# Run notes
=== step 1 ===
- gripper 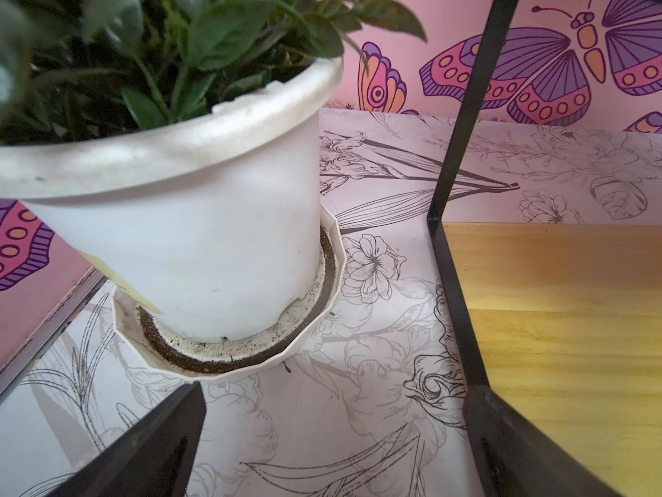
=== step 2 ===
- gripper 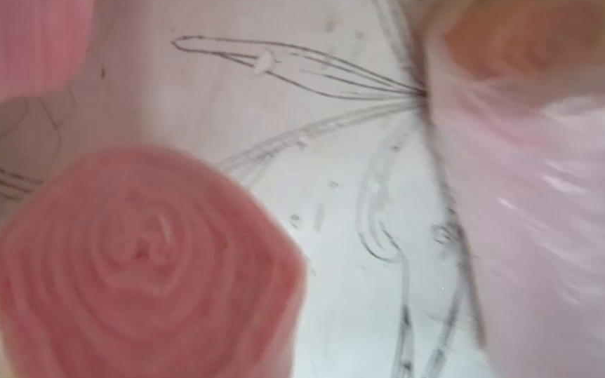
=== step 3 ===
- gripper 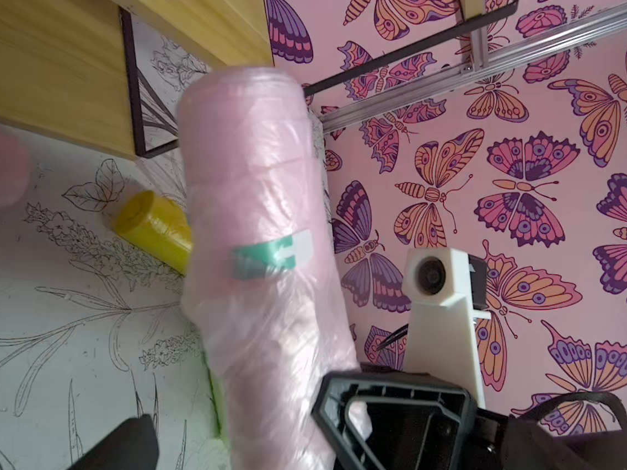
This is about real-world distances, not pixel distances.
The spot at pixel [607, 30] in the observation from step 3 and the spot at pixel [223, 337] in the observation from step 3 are 1.00m apart.
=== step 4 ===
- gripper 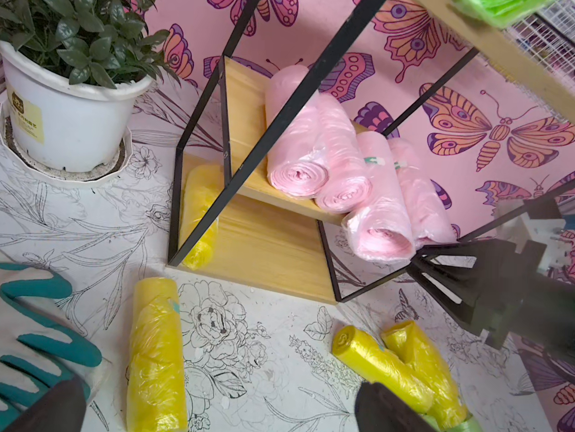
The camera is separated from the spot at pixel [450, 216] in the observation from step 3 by 0.82m.
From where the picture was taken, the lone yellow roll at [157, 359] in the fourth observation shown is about 0.27m away.
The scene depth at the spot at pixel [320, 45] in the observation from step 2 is 0.12m.
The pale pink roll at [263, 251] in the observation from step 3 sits 0.12m from the camera.
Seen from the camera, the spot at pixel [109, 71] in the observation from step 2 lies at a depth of 0.10m.
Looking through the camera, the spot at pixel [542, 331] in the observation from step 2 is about 0.17m away.
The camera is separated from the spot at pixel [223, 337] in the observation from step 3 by 0.12m.
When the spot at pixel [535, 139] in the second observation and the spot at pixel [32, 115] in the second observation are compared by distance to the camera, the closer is the spot at pixel [32, 115] in the second observation.
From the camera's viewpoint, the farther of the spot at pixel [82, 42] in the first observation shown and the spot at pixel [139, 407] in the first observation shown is the spot at pixel [139, 407] in the first observation shown.
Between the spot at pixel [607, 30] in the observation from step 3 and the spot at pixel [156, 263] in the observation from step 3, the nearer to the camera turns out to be the spot at pixel [156, 263] in the observation from step 3.
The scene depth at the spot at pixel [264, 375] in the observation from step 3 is 0.12m.
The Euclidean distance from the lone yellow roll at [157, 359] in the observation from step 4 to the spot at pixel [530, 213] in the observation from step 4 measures 0.40m.
